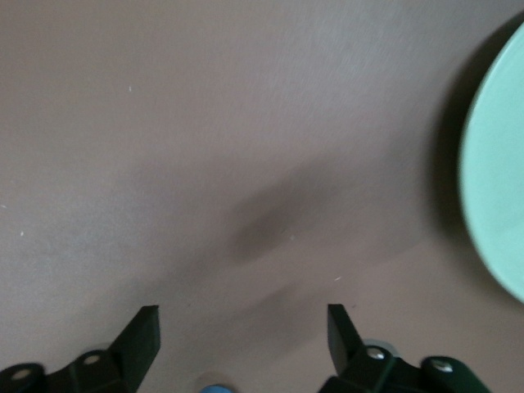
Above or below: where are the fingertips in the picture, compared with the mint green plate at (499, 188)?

below

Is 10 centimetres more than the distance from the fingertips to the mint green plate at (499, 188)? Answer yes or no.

no

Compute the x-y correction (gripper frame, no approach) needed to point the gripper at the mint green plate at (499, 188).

15.3 centimetres to the right, then 6.2 centimetres up

